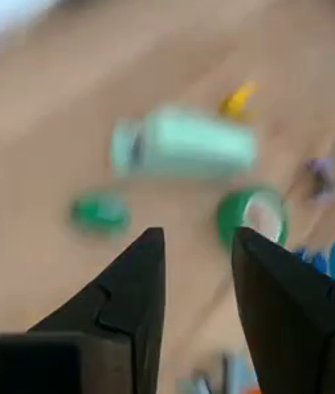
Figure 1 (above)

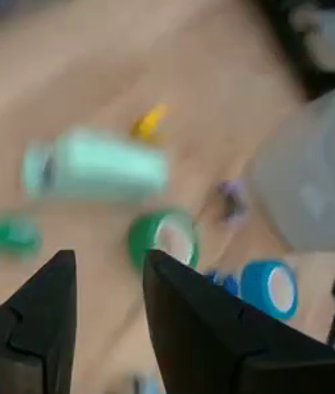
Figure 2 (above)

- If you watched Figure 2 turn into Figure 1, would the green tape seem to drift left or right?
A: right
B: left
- A
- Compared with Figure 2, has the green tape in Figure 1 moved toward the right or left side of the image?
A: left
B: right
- B
